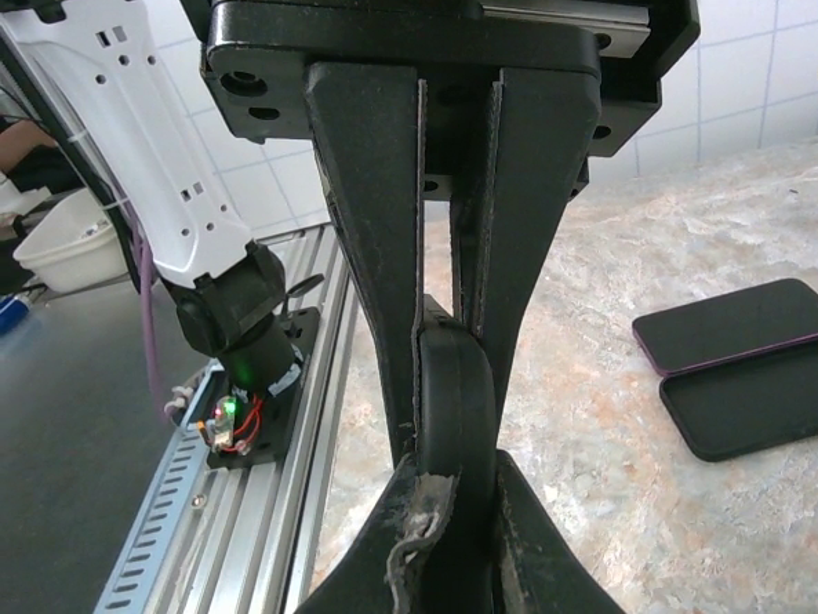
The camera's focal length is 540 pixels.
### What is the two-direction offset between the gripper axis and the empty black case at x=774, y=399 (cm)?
right: 22.2 and down: 16.2

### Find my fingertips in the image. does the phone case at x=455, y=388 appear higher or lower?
higher

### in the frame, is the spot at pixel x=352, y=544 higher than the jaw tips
no

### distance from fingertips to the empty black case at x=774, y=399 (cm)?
35.9

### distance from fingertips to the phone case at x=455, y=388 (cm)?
2.1

